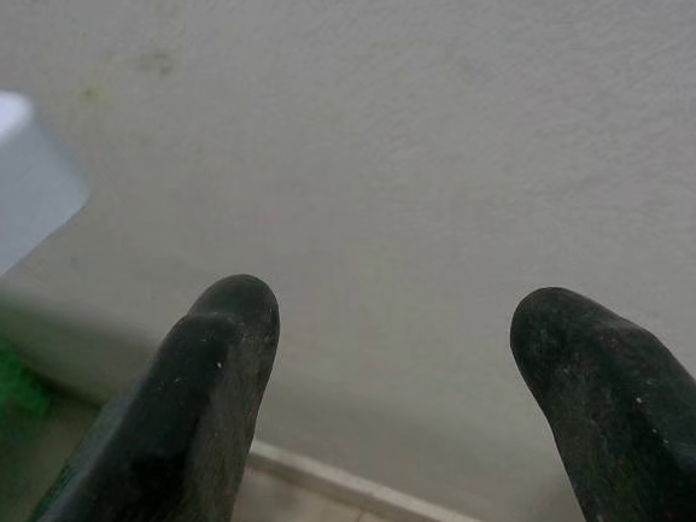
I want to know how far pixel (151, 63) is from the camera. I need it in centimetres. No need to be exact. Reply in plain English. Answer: Looks like 30 centimeters.
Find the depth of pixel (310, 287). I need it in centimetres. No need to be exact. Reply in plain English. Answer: Around 41 centimeters.
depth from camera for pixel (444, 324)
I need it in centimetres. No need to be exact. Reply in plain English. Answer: Roughly 38 centimeters.
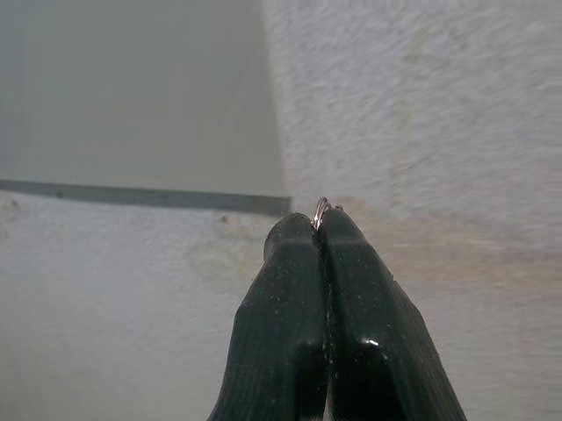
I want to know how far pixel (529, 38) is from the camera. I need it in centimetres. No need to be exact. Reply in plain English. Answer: Looks like 10 centimeters.
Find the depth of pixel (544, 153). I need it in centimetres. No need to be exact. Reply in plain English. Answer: Around 11 centimeters.
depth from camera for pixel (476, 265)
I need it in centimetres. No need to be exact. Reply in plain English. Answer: Roughly 14 centimeters.
